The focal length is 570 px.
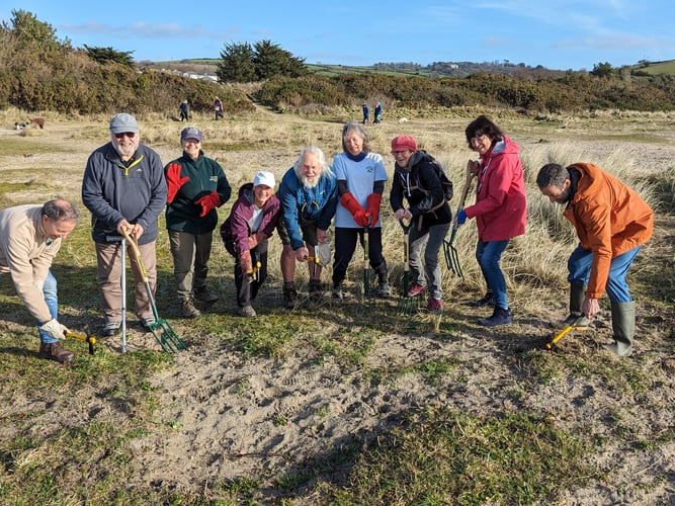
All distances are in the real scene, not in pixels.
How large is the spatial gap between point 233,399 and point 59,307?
8.81 feet

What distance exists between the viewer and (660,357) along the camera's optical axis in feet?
14.3

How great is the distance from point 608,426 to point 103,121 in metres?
27.7

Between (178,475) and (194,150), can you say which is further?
(194,150)

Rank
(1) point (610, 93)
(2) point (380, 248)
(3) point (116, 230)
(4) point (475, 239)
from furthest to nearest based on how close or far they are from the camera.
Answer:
(1) point (610, 93), (4) point (475, 239), (2) point (380, 248), (3) point (116, 230)

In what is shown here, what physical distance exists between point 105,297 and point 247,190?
1.51 meters

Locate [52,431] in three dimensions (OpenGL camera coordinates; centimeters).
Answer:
(-178, -112, -356)

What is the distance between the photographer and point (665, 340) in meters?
4.67

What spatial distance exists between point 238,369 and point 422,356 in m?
1.43

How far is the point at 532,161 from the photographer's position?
10.5 m

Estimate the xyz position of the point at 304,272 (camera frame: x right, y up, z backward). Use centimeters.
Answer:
(-37, -22, -630)

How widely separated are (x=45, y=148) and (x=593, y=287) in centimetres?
1742

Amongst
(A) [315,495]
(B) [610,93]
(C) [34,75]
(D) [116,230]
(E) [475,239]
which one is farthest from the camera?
(B) [610,93]

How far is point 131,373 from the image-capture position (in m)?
4.28

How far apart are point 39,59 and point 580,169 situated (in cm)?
3808

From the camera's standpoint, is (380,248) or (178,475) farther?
(380,248)

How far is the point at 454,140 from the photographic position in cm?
1814

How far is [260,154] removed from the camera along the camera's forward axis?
16.4 meters

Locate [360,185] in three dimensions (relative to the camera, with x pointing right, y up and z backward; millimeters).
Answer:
(210, 609, -5186)

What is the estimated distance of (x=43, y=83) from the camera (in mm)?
29233

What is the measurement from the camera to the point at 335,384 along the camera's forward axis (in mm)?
4113

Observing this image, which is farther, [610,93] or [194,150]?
[610,93]

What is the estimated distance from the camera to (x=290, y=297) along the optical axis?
217 inches
